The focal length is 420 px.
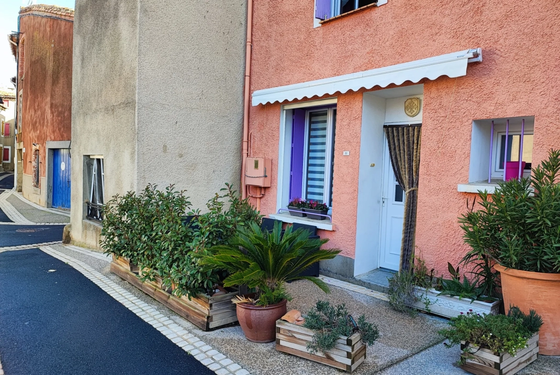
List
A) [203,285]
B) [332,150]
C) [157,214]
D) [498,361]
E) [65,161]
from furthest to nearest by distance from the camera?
[65,161] > [332,150] > [157,214] > [203,285] > [498,361]

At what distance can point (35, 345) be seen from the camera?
15.2 feet

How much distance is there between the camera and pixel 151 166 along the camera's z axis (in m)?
8.04

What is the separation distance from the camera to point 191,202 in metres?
8.59

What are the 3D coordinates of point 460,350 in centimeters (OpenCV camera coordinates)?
(190, 173, 443)

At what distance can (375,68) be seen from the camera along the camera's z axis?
6.62 meters

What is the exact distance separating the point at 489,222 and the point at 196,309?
11.6 feet

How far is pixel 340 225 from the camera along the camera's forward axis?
7.11m

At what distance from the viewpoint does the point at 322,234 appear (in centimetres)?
743

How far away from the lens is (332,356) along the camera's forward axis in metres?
3.91

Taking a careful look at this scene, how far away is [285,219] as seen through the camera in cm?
786

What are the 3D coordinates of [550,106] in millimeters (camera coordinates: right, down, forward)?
(3143, -941, 4871)

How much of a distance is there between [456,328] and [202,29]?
725 centimetres

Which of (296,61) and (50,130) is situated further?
(50,130)

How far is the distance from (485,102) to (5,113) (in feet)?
165

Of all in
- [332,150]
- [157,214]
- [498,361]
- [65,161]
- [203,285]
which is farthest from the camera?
[65,161]

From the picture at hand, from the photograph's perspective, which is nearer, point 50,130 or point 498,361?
point 498,361

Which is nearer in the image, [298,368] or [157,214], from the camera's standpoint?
[298,368]

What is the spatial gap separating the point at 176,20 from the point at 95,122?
312cm

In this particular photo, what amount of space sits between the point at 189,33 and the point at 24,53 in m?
17.7

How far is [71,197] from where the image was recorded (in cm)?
1071

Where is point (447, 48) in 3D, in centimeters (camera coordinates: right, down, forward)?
(231, -193, 579)

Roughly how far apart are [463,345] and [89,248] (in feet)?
29.0
